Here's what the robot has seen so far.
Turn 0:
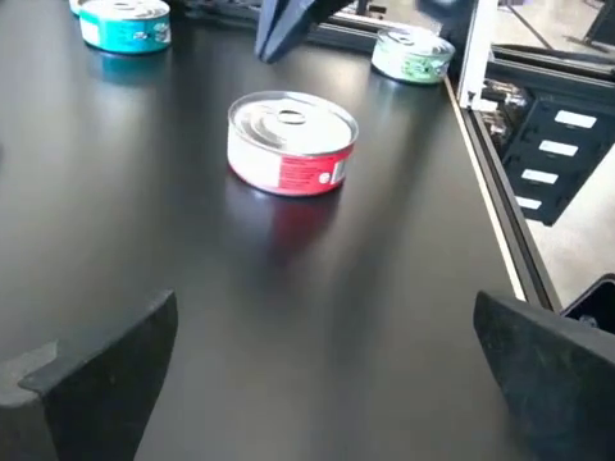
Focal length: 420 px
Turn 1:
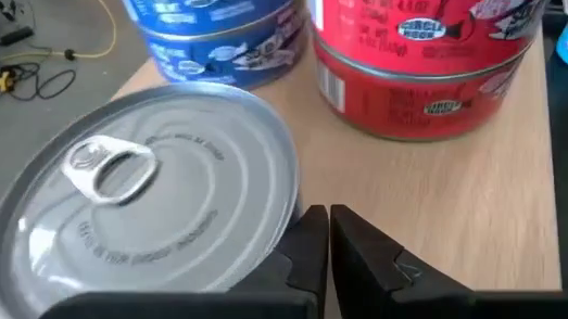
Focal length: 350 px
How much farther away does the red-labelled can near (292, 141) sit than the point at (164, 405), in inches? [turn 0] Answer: 3.9
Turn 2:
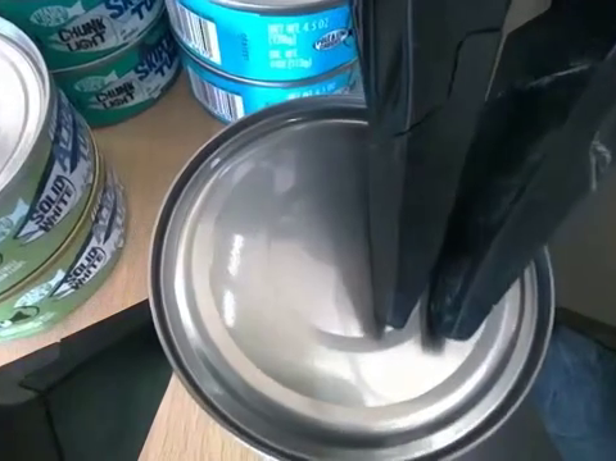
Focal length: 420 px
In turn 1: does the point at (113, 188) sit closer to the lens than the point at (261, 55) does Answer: Yes.
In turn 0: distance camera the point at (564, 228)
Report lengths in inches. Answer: 69.7
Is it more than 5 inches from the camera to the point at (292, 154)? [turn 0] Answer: Yes.
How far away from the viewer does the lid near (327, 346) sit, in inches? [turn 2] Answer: 4.1
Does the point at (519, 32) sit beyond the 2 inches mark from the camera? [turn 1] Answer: Yes.
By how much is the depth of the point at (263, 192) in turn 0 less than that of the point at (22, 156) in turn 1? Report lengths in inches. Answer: 53.8
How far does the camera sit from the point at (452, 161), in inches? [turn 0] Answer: 13.1
